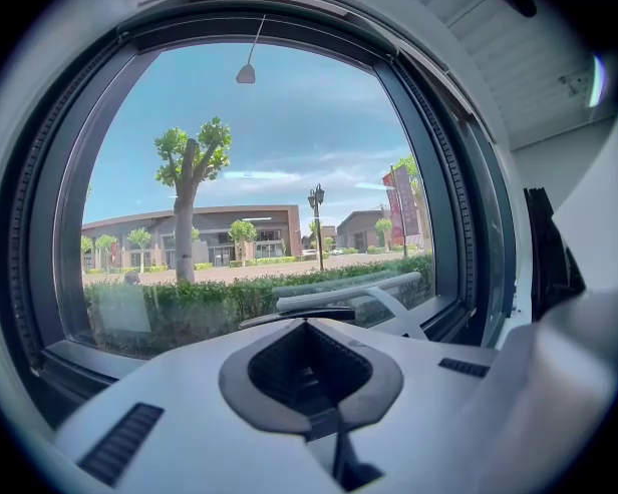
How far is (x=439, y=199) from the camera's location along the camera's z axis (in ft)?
0.885

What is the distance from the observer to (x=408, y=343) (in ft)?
0.206

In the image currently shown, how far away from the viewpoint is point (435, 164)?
0.856ft

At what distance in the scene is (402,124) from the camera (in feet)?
1.009

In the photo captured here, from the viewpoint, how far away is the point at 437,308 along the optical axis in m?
0.227

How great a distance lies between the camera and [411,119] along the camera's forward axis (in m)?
0.280

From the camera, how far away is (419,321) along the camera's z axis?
0.664 ft
